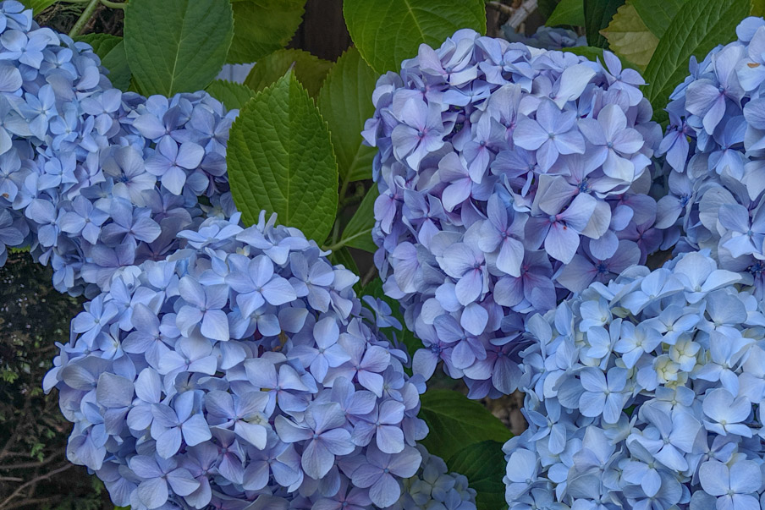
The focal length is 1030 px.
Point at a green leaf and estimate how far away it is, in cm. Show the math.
Pixel: (285, 161)
Endpoints: (266, 89), (311, 238)
Apparent size = sqrt((311 - 266)^2 + (238 - 89)^2) = 156 px
True size: about 8.2 cm
Distance from the camera = focal length * true size / apparent size = 1030 * 8.2 / 156 = 54.1 cm
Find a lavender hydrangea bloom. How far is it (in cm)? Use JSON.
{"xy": [703, 471], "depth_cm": 41.0}
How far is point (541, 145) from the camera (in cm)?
44.6
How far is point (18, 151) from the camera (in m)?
0.528
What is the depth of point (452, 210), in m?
0.463
